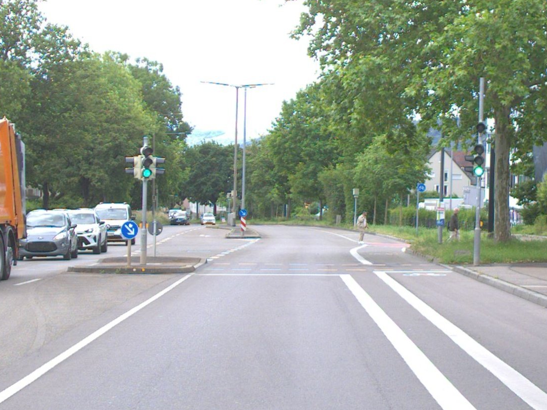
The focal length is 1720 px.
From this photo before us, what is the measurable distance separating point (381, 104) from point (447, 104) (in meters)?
1.96

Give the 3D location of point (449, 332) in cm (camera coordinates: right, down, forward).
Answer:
(209, 150, 2035)

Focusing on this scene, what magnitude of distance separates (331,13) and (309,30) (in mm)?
1126

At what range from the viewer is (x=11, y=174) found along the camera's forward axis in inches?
1373

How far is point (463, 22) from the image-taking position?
46282 millimetres

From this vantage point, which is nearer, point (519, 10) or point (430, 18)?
point (519, 10)

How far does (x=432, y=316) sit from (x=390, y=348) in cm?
555

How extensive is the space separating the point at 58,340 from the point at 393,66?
2986cm

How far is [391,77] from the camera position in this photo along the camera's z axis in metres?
47.8

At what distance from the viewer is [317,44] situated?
5179 cm

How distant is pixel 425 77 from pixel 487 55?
130 inches

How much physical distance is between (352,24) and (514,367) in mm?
35975

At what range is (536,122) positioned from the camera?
5525 centimetres

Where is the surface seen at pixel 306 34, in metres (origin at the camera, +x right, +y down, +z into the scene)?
(1.00, -5.19, 52.59)

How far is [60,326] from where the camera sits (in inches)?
817

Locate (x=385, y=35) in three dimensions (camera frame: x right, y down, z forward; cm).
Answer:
(345, -517, 5289)

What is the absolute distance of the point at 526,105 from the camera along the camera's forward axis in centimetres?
5410

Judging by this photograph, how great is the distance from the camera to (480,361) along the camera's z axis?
16.7 meters

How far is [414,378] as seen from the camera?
15050mm
